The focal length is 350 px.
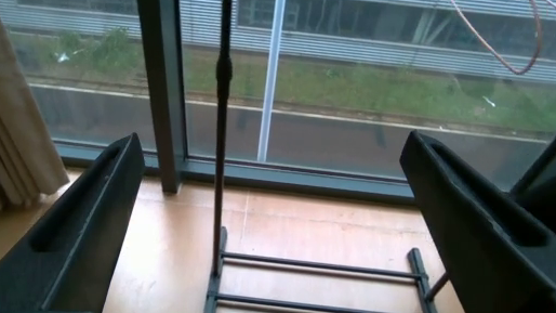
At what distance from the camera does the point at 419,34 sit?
118.6 centimetres

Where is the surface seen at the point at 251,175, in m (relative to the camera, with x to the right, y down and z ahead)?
(-0.118, 0.083, 1.528)

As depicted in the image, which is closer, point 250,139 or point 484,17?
point 484,17

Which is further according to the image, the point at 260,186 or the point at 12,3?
the point at 260,186

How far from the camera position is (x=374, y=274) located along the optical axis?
1.330 metres

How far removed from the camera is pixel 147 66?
1.076 metres

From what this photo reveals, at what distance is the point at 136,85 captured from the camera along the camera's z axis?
134.1 centimetres

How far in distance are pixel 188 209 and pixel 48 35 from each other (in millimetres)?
834

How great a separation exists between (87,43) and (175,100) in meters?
0.380

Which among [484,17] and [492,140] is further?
[492,140]

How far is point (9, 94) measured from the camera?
1.052 meters

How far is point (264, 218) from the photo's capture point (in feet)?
4.747

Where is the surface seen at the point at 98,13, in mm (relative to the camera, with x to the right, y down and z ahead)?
(-612, -490, 1156)

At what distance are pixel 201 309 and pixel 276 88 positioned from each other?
826 millimetres

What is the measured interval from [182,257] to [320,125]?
74.4 centimetres

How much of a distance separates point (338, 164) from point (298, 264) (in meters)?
0.498

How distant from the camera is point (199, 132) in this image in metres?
1.481

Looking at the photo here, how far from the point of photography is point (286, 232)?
4.634 ft

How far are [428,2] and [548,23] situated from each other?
1.255 feet

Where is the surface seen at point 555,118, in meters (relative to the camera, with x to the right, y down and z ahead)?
(1.035, -0.141, 1.401)

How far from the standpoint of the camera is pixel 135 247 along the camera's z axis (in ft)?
4.265
